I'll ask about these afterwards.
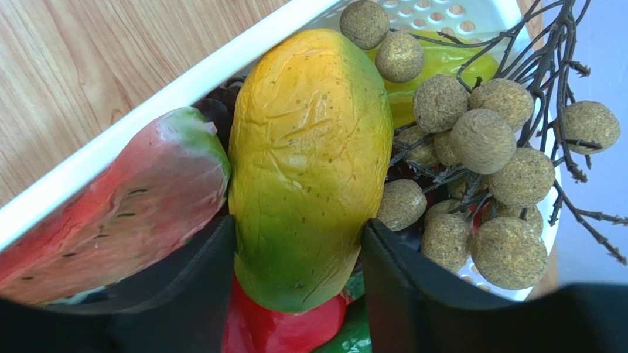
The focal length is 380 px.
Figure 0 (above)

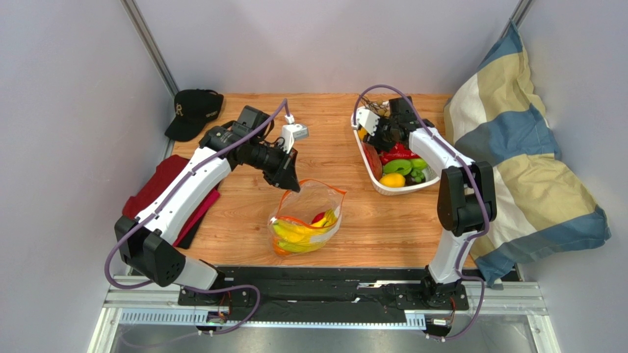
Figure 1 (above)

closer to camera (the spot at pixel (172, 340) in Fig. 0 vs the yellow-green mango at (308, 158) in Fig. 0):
The spot at pixel (172, 340) in Fig. 0.
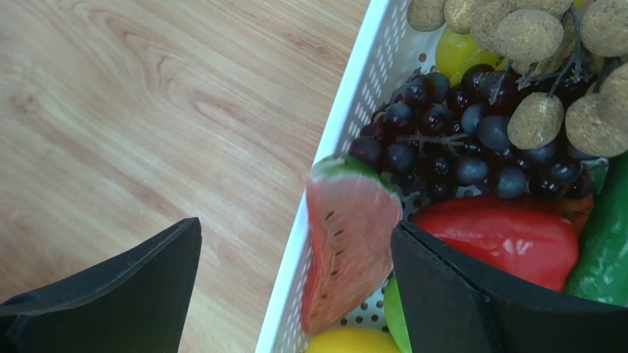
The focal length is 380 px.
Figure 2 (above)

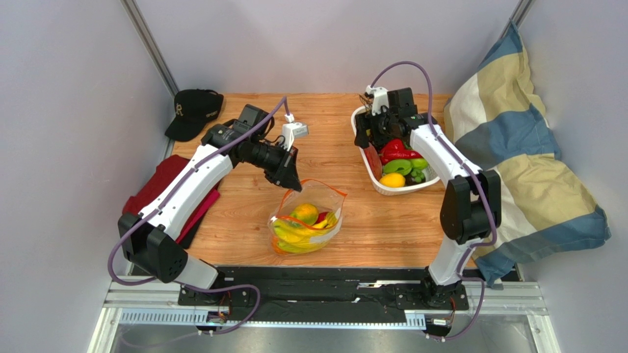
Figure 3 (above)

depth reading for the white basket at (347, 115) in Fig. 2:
21 centimeters.
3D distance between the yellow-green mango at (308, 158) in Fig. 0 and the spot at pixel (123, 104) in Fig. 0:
13 centimeters.
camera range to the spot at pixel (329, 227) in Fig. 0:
12 centimeters.
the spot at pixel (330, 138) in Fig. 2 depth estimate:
21 centimeters.
